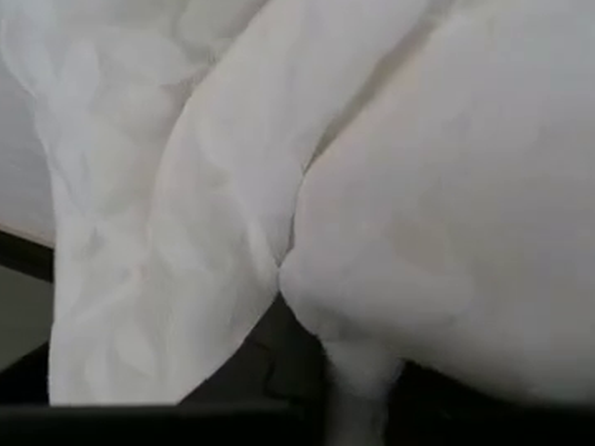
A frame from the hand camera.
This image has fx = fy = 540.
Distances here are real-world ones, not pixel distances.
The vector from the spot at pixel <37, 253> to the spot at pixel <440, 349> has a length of 29.8 cm.
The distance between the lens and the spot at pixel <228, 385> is 6.2 cm.
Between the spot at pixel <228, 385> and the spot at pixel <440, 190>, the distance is 3.6 cm.
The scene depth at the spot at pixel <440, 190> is 6.9 cm.
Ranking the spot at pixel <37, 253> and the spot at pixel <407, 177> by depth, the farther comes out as the spot at pixel <37, 253>.
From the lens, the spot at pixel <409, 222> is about 7.0 cm away.
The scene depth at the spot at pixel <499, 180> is 6.8 cm.
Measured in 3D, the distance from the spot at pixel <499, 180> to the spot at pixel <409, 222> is 1.2 cm.
